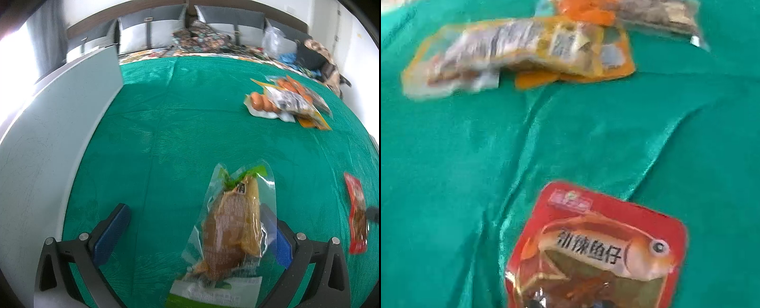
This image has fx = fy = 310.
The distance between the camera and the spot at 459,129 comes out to 206 mm.
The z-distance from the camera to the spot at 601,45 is 240 mm.
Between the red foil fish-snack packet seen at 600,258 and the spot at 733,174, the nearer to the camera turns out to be the red foil fish-snack packet seen at 600,258.
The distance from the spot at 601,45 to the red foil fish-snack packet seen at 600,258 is 179 mm.
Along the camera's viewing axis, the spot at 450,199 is 166 mm out.
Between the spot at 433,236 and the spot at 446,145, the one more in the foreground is the spot at 433,236.
